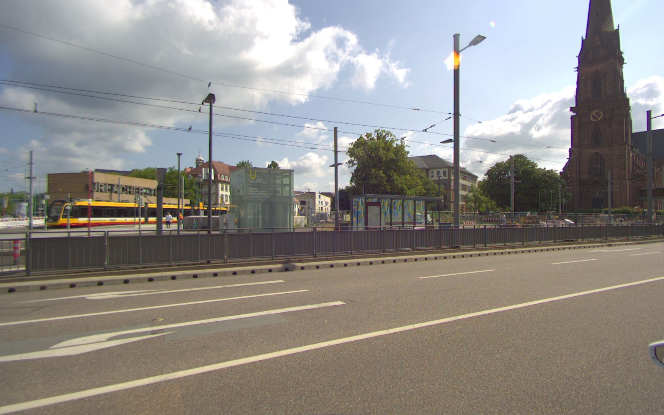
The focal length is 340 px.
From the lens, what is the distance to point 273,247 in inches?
411

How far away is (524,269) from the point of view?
943cm

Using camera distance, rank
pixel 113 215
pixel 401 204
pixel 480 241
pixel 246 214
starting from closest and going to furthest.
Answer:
pixel 480 241 → pixel 246 214 → pixel 401 204 → pixel 113 215

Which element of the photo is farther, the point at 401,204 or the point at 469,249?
the point at 401,204

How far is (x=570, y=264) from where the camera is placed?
34.2 ft

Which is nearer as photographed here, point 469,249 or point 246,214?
point 469,249

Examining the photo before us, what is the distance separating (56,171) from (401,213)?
181 feet

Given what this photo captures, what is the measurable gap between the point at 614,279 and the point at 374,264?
5.86m

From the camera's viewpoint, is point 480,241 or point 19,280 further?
point 480,241

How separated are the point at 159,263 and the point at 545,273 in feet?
32.7

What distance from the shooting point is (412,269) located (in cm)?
954

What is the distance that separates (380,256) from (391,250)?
85cm

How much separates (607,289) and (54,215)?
51.0 meters

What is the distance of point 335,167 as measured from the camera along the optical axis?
23.8 metres

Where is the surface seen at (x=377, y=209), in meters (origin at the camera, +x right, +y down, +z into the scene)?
(3.23, -0.04, 25.50)

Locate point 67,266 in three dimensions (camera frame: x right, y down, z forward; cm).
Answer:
(-620, 126, 792)

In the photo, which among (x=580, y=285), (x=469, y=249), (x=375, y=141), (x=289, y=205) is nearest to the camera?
(x=580, y=285)

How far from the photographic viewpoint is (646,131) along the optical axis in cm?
2456

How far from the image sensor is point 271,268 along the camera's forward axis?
32.0 ft

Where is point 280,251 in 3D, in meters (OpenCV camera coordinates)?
(-1.68, 1.24, 10.51)

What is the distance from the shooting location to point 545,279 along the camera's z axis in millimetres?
7743

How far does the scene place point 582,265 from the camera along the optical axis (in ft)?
33.3

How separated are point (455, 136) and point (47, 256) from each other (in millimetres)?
14342
